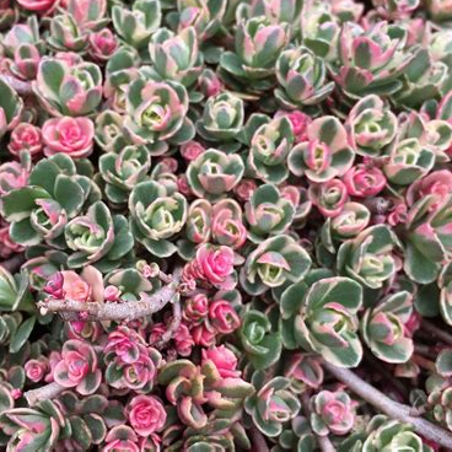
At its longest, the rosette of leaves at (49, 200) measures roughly 3.1 cm.
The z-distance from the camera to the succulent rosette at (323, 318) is 29.2 cm.
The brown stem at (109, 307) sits 25.2 cm from the camera.
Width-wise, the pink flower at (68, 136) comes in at 1.5 cm.
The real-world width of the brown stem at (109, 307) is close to 0.4 cm.
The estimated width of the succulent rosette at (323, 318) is 2.7 cm.
